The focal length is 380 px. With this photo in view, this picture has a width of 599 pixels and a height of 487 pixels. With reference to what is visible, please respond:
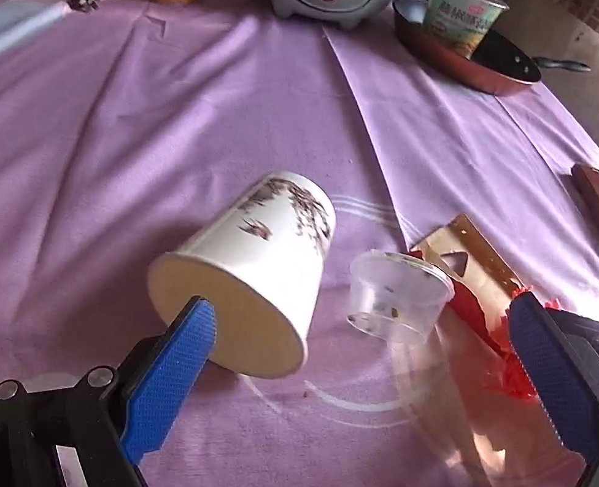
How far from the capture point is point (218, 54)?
32.8 cm

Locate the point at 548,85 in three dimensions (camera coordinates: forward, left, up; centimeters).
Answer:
(112.9, -94.6, 59.3)

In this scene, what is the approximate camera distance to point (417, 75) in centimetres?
39.2

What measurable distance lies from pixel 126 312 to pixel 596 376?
0.190 meters

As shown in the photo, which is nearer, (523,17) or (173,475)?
(173,475)

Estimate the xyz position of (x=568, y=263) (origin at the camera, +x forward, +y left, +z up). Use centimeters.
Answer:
(26.5, -22.7, -2.4)

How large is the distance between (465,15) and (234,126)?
0.327m

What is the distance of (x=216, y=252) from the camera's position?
0.133 metres

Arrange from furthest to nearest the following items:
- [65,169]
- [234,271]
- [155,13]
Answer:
[155,13]
[65,169]
[234,271]

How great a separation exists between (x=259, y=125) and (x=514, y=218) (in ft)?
0.738

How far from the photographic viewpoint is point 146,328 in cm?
17.5

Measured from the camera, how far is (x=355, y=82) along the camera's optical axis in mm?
352

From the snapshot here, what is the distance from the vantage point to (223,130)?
26.7cm

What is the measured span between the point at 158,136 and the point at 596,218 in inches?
16.39

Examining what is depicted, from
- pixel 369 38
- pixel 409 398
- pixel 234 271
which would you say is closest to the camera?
pixel 234 271

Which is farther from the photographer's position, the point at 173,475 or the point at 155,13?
the point at 155,13

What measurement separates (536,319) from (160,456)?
157 millimetres

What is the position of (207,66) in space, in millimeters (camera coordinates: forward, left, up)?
(312, 90, 157)

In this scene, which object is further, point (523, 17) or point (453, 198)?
point (523, 17)

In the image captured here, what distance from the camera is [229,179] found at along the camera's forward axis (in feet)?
0.798

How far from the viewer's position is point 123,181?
0.719ft

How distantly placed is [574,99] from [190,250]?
145.2cm

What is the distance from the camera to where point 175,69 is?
0.304m
